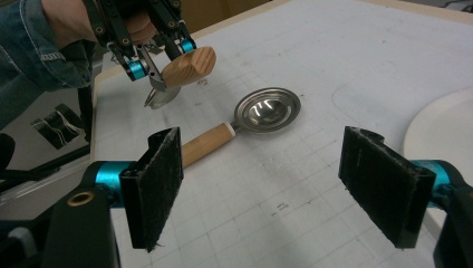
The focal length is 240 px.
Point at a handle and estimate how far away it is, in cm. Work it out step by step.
Position in the image: (208, 142)
Opposite edges: (201, 135), (210, 151)
Size in pixels = sqrt((210 - 201)^2 + (151 - 135)^2) = 18 px
Real size: about 1.8 cm
Depth = focal length * real size / size in pixels = 240 * 1.8 / 18 = 24.0 cm
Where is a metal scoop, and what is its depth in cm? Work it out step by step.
Position in the image: (267, 109)
Opposite edges: (190, 141), (297, 98)
Size in pixels = sqrt((297 - 190)^2 + (141 - 98)^2) = 115 px
Real size: about 12.5 cm
Depth = focal length * real size / size in pixels = 240 * 12.5 / 115 = 26.1 cm
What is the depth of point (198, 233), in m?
0.196
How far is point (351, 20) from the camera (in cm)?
39.8
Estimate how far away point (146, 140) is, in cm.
29.9
